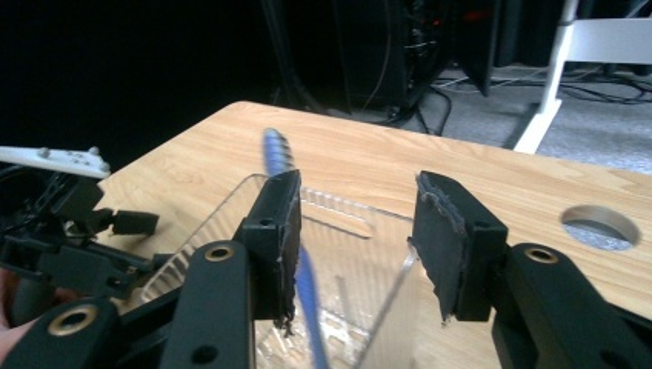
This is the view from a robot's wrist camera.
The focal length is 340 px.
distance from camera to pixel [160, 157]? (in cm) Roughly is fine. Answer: 50 centimeters
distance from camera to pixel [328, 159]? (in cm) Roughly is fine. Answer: 41 centimeters
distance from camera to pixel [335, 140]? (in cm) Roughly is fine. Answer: 44 centimeters
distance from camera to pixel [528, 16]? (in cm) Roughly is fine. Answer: 171 centimeters
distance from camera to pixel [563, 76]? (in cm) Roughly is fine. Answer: 169 centimeters
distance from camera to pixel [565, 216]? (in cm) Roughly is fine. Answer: 28 centimeters
